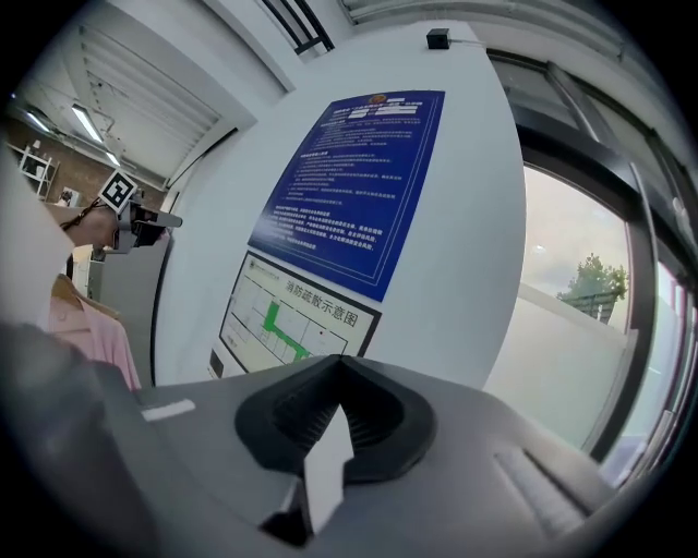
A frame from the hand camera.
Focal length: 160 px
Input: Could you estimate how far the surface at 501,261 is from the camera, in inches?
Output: about 5.6in
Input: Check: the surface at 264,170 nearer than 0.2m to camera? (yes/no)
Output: no
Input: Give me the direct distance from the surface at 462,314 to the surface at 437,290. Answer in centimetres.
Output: about 3.7cm
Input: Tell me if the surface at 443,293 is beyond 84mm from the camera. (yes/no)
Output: yes
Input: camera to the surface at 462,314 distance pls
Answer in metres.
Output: about 0.151m
